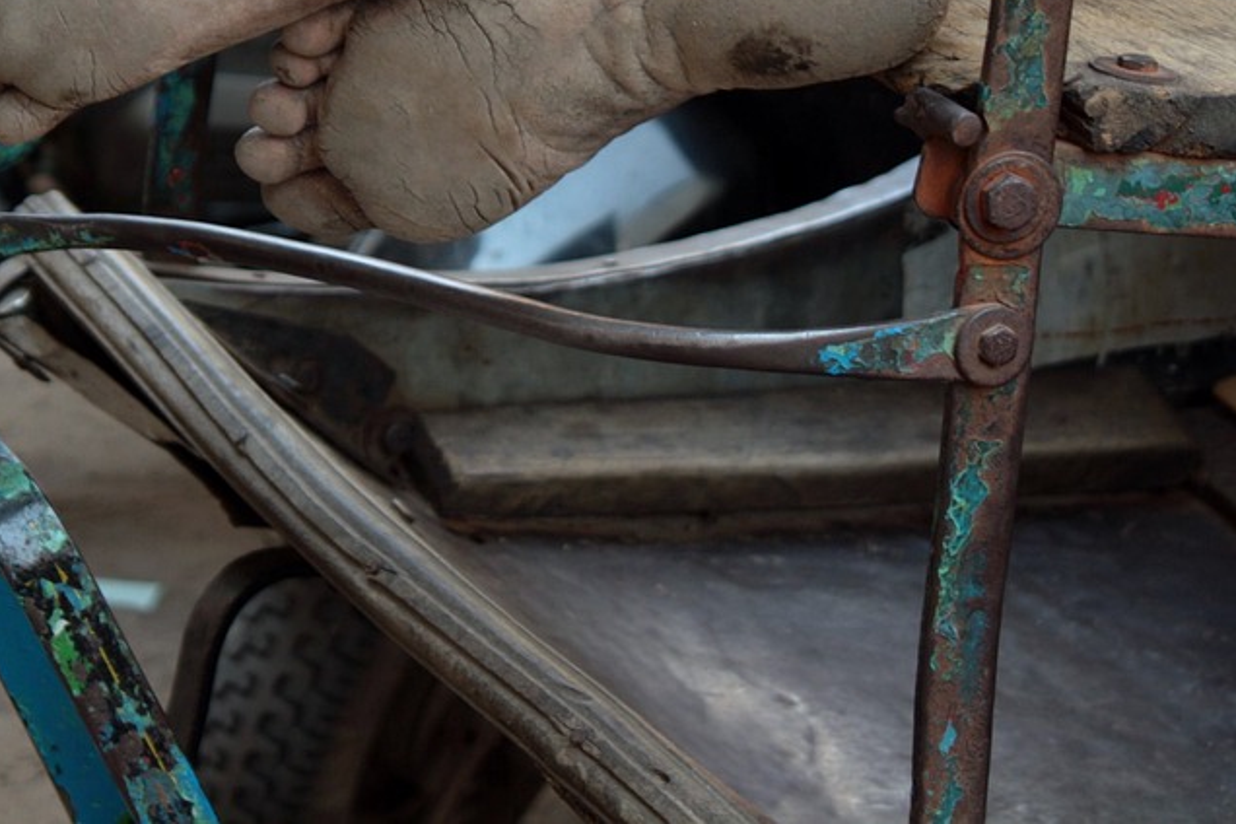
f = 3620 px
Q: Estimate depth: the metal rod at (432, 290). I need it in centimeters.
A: Around 115.1 centimeters.
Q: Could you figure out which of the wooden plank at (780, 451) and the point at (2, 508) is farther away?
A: It's the wooden plank at (780, 451).
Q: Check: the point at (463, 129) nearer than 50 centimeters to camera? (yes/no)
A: No.
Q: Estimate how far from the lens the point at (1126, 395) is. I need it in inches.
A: About 61.7 inches.
